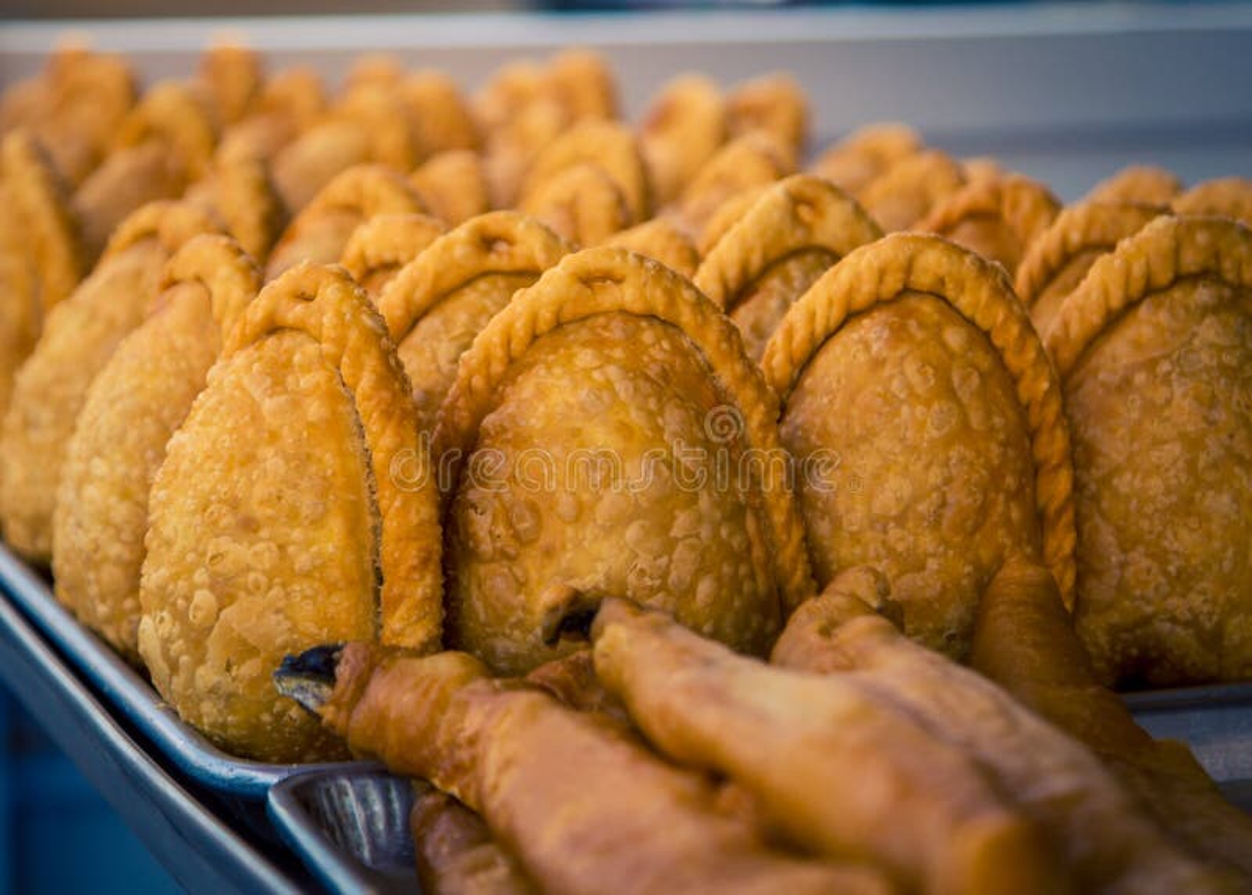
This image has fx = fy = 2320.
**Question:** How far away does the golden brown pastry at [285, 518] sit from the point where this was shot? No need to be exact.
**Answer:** ~59cm.

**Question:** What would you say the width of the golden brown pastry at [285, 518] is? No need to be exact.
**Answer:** ~7cm.

